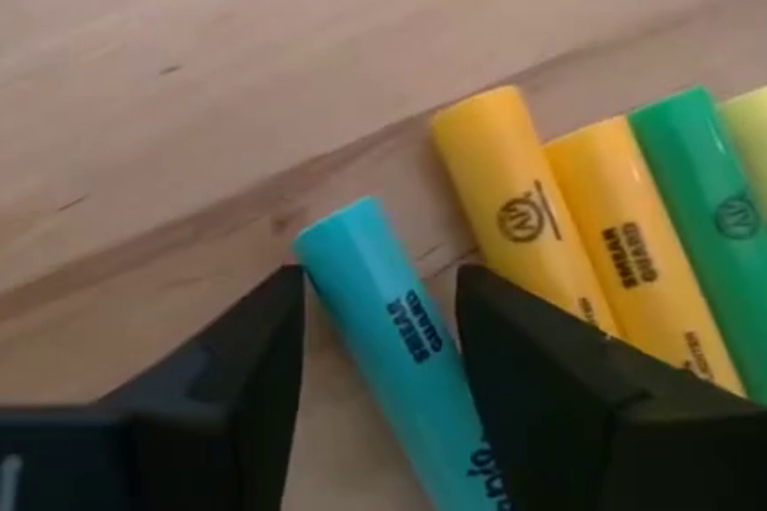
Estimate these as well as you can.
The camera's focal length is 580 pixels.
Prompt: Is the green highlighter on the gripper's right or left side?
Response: Right.

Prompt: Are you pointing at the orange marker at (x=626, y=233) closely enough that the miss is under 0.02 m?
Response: No.

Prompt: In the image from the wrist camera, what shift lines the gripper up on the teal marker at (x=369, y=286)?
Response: Left 0.003 m, up 0.003 m.

